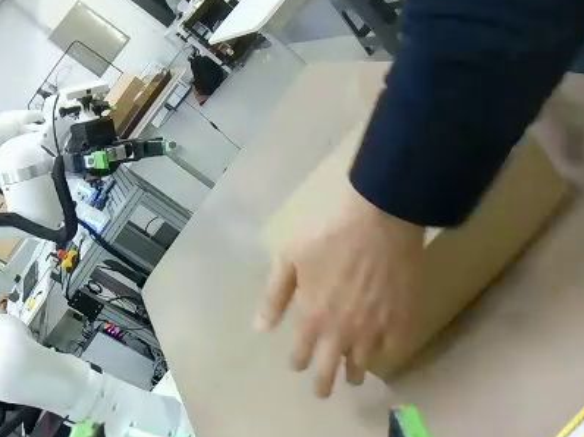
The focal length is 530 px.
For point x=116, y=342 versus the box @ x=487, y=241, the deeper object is point x=116, y=342.
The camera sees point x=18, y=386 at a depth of 70.6 centimetres.
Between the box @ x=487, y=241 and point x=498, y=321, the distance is 6.7 centimetres.
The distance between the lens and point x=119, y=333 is 251.5 centimetres.
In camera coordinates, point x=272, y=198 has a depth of 84.7 centimetres.
